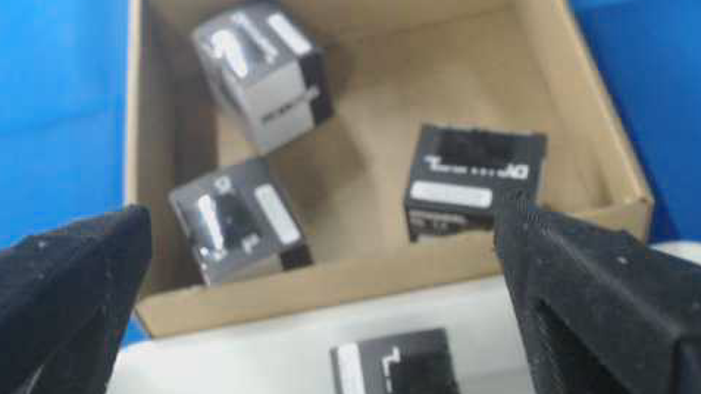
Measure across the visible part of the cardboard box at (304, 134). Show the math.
True size ≈ 21.8 cm
Edges: (125, 175), (596, 69)
Apparent size = √((596 - 125)² + (175 - 69)²) = 483 px
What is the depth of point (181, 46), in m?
0.551
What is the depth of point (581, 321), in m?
0.117
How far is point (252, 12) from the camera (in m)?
0.514
